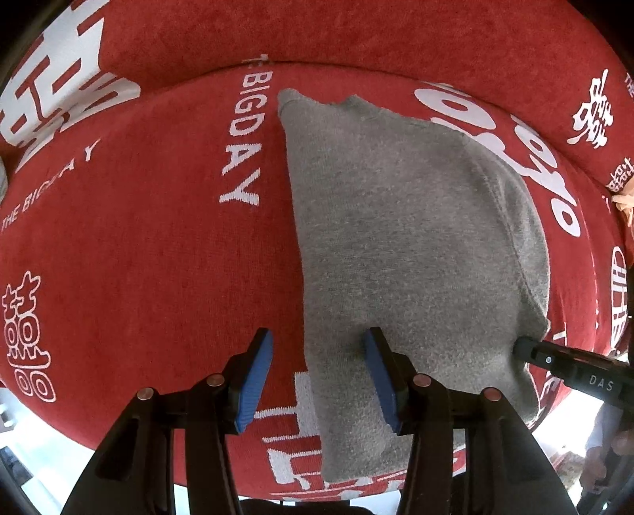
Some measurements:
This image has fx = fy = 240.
Between the surface at (237,345) and the grey knitted garment at (403,237), the one that lies farther from the camera is the surface at (237,345).
The surface at (386,198) has a depth from the camera of 13.7 centimeters.
The segment joining the grey knitted garment at (403,237) and the surface at (386,198) has a length of 2.6 centimeters.
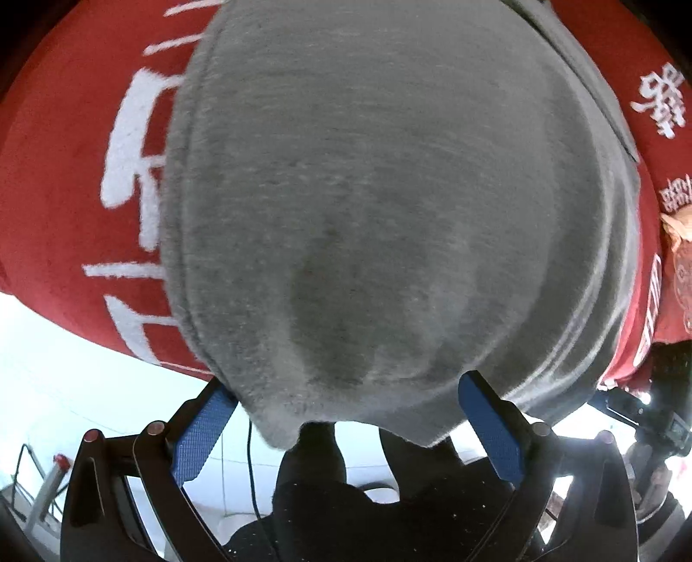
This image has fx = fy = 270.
Between the surface at (218,391) and the surface at (251,157), the one that lies farther from the camera is the surface at (218,391).
The surface at (511,421) has a depth from the camera of 6.8 centimeters.
The segment joining the surface at (485,399) and the surface at (498,466) has a length of 2.6 centimeters.
